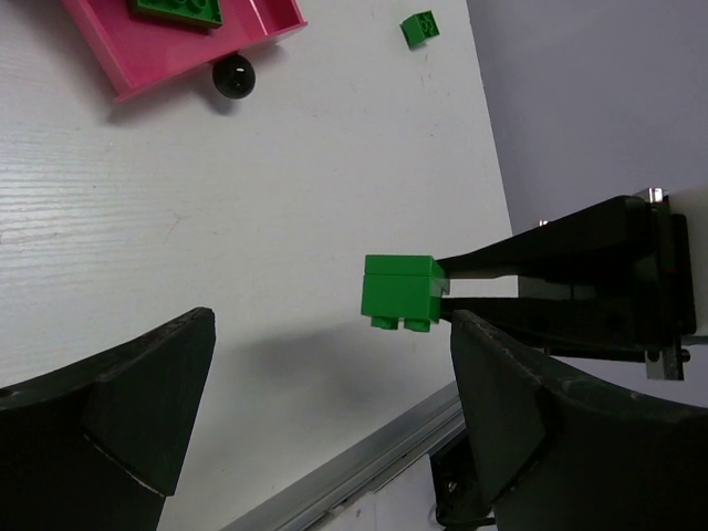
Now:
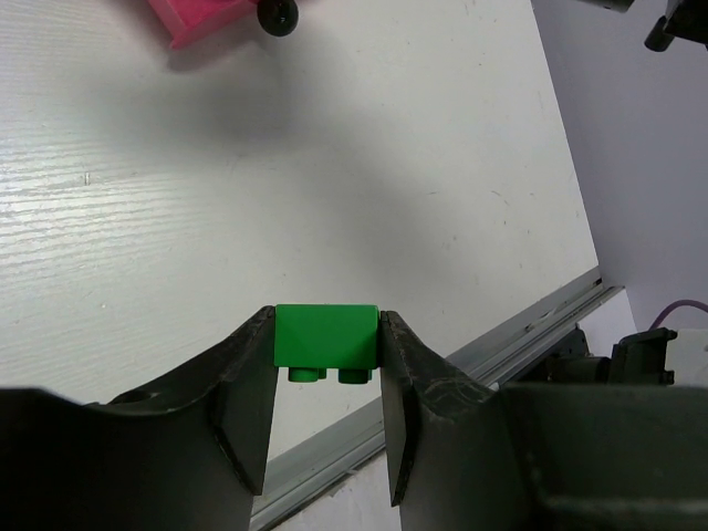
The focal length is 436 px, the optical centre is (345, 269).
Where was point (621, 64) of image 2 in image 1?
[558, 147]
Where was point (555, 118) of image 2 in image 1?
[498, 190]
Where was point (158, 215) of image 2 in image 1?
[78, 280]
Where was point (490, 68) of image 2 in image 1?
[441, 139]
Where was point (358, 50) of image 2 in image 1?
[314, 115]
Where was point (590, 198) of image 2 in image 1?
hidden
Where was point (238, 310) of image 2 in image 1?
hidden
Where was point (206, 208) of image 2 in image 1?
[134, 273]
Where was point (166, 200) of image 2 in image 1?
[89, 264]
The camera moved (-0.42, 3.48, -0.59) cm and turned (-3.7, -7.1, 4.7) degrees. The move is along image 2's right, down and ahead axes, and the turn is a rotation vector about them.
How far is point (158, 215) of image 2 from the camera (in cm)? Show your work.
In image 1: (78, 280)
Lens distortion: small
Without the rotation = (78, 280) rotated by (3.7, 7.1, -4.7) degrees = (148, 270)
Parallax in y = 270 - 215 = 55 px
Pixels from centre = 270 - 269 = 1 px
Depth = (focal length * move down - pixels from centre * move ahead) / parallax = (436 * 3.48 - 1 * (-0.59)) / 55 = (1517.28 - (-0.59)) / 55 = 1517.87 / 55 = 27.6 cm
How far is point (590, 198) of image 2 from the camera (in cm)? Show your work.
In image 1: hidden, so can't triangulate
Depth: about 70.0 cm
